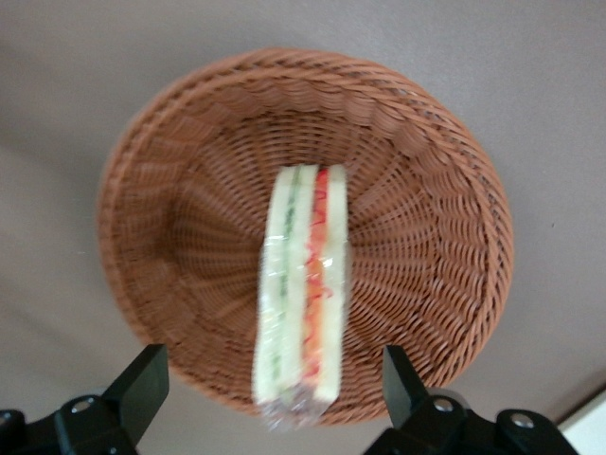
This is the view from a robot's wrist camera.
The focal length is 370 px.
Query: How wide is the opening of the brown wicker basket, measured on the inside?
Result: 27.1 cm
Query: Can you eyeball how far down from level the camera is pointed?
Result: 67 deg
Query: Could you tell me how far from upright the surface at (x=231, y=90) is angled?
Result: 28 deg
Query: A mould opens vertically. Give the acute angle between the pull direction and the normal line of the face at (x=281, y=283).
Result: 34 deg
